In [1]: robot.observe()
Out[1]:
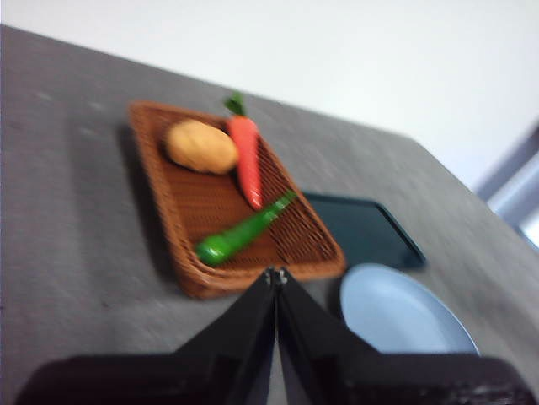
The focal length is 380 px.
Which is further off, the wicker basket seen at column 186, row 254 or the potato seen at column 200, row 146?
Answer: The farther one is the potato.
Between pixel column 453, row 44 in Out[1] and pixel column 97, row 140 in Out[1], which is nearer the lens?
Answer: Pretty sure it's pixel column 97, row 140 in Out[1].
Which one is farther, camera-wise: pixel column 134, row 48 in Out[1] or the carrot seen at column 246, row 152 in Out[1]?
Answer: Pixel column 134, row 48 in Out[1] is deeper.
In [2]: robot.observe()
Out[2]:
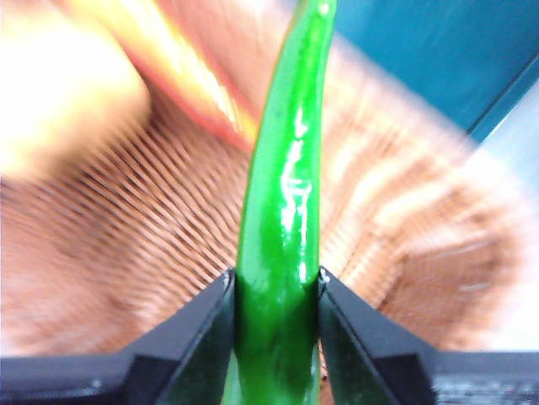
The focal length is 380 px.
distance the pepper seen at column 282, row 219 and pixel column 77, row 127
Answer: Around 0.148 meters.
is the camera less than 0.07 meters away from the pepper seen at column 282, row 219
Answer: No.
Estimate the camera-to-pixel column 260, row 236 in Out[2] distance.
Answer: Estimated at 0.111 meters.
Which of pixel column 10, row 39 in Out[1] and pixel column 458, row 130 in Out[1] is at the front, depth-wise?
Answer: The closer one is pixel column 10, row 39 in Out[1].
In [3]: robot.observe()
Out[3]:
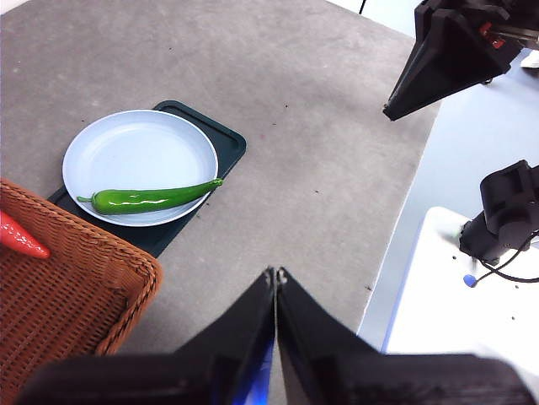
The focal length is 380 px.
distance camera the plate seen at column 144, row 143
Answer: The camera is 0.577 meters from the plate seen at column 144, row 143.
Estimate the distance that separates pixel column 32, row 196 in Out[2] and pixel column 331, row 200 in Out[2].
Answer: They're about 0.191 meters apart.
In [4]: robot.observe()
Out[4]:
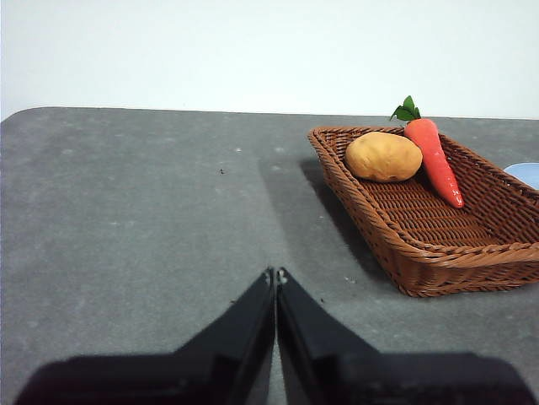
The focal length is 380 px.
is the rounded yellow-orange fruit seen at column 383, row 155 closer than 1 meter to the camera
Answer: Yes.
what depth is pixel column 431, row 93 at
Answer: 0.807 meters or so.
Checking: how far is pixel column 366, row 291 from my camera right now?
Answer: About 0.327 meters.
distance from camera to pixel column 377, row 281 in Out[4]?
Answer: Close to 0.341 meters.
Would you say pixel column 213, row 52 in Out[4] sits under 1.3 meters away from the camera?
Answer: Yes.
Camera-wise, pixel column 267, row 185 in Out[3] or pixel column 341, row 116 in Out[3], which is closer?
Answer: Pixel column 267, row 185 in Out[3] is closest.
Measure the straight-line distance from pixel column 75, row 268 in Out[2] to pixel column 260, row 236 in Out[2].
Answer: Looks like 0.178 meters.
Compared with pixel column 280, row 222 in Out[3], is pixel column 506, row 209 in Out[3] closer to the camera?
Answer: Yes.
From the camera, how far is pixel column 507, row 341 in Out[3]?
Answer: Pixel column 507, row 341 in Out[3] sits about 0.485 meters away.
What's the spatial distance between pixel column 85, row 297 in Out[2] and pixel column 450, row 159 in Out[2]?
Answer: Around 0.223 meters, point to point.
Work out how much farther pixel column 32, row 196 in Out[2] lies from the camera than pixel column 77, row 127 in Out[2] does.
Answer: Depth difference is 0.044 meters.
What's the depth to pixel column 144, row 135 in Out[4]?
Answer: Roughly 0.595 meters from the viewpoint.
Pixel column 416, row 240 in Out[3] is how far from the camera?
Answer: 0.562 meters or so.
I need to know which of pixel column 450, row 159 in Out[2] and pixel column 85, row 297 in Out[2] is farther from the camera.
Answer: That's pixel column 85, row 297 in Out[2].
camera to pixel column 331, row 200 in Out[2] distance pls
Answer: Looks like 0.240 meters.
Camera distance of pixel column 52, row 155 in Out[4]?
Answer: It's about 0.505 meters away.
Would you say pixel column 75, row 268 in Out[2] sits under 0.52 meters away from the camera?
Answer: Yes.
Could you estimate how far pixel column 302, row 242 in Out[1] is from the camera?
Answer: About 0.455 meters from the camera.
